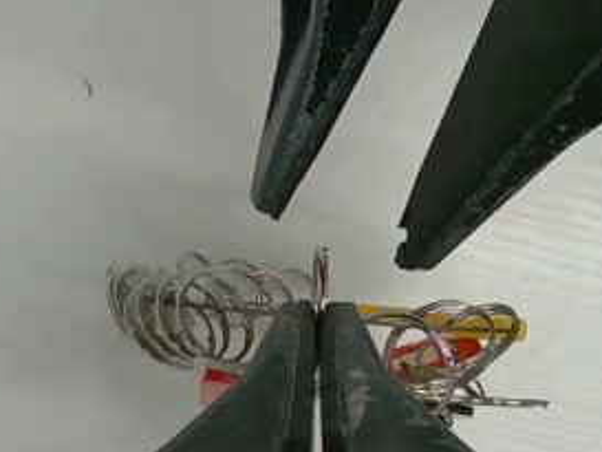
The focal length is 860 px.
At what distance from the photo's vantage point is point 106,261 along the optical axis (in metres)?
0.287

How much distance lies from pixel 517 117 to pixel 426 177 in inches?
1.17

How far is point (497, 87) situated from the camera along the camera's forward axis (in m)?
0.133

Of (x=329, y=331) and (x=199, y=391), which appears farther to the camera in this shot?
(x=199, y=391)

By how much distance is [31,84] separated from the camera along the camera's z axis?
29.4cm

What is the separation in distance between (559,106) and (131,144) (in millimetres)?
200

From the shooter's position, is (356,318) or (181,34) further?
(181,34)

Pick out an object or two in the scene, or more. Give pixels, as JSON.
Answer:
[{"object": "keyring", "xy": [188, 307]}]

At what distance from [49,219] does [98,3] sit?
77 mm

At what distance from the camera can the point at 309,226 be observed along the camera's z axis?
292mm

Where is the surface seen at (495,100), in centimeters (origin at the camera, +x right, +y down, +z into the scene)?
(3.0, -1.9, 13.2)

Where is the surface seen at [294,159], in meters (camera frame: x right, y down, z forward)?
(-0.001, -0.010, 0.132)

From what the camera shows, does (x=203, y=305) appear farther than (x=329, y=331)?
Yes

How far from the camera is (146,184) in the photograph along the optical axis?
0.291 meters

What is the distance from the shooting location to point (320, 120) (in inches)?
4.92

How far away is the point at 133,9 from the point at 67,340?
0.115 m

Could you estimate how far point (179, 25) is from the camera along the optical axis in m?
0.299

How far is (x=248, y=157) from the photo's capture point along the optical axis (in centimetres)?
29.5
